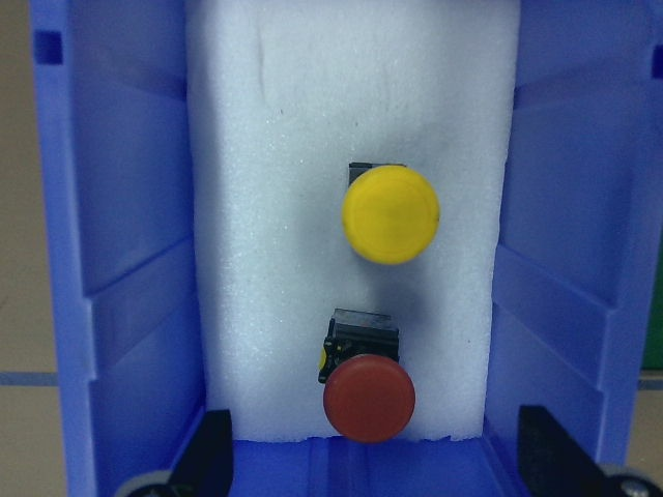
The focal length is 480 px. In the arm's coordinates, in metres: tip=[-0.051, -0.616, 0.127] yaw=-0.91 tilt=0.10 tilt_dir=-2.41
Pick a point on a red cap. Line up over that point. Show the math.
Red cap: at (369, 390)
Spot straight below the gripper: (365, 385)
Gap right in the picture ≈ 0.001 m
Gap up in the picture ≈ -0.002 m
Picture right, in the arm's axes = (cos(yaw), sin(yaw)) = (cos(-0.91), sin(-0.91)) = (0.614, -0.790)
Picture up, in the arm's axes = (-sin(yaw), cos(yaw)) = (0.790, 0.614)
Move = gap right · picture right + gap up · picture up = 0.001 · (0.614, -0.790) + (-0.002) · (0.790, 0.614) = (-0.001, -0.002) m
Target = tip + move = (-0.051, -0.616) + (-0.001, -0.002) = (-0.052, -0.618) m
Distance to move = √((-0.001)² + (-0.002)²) = 0.002 m
Lined up before moving (within 0.02 m)? 0.002 < 0.02, so yes
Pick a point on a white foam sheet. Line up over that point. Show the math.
White foam sheet: at (305, 88)
Spot straight below the gripper: (365, 385)
Gap right in the picture ≈ -0.026 m
Gap up in the picture ≈ 0.119 m
Picture right, in the arm's axes = (cos(yaw), sin(yaw)) = (cos(-0.91), sin(-0.91)) = (0.614, -0.790)
Picture up, in the arm's axes = (-sin(yaw), cos(yaw)) = (0.790, 0.614)
Move = gap right · picture right + gap up · picture up = -0.026 · (0.614, -0.790) + 0.119 · (0.790, 0.614) = (0.078, 0.094) m
Target = tip + move = (-0.051, -0.616) + (0.078, 0.094) = (0.027, -0.522) m
Distance to move = √(0.078² + 0.094²) = 0.122 m
Lined up before moving (within 0.02 m)? 0.122 ≥ 0.02, so no
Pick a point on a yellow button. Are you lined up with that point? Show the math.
Yellow button: at (390, 206)
Spot straight below the gripper: (365, 385)
Gap right in the picture ≈ 0.008 m
Gap up in the picture ≈ 0.070 m
Picture right, in the arm's axes = (cos(yaw), sin(yaw)) = (cos(-0.91), sin(-0.91)) = (0.614, -0.790)
Picture up, in the arm's axes = (-sin(yaw), cos(yaw)) = (0.790, 0.614)
Move = gap right · picture right + gap up · picture up = 0.008 · (0.614, -0.790) + 0.070 · (0.790, 0.614) = (0.060, 0.037) m
Target = tip + move = (-0.051, -0.616) + (0.060, 0.037) = (0.009, -0.579) m
Distance to move = √(0.060² + 0.037²) = 0.070 m
Lined up (within 0.02 m)? 0.070 ≥ 0.02, so no
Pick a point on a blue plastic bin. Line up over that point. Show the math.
Blue plastic bin: at (583, 202)
Spot straight below the gripper: (365, 385)
Gap right in the picture ≈ 0.084 m
Gap up in the picture ≈ 0.069 m
Picture right, in the arm's axes = (cos(yaw), sin(yaw)) = (cos(-0.91), sin(-0.91)) = (0.614, -0.790)
Picture up, in the arm's axes = (-sin(yaw), cos(yaw)) = (0.790, 0.614)
Move = gap right · picture right + gap up · picture up = 0.084 · (0.614, -0.790) + 0.069 · (0.790, 0.614) = (0.106, -0.024) m
Target = tip + move = (-0.051, -0.616) + (0.106, -0.024) = (0.055, -0.640) m
Distance to move = √(0.106² + (-0.024)²) = 0.109 m
Lined up before moving (within 0.02 m)? 0.109 ≥ 0.02, so no
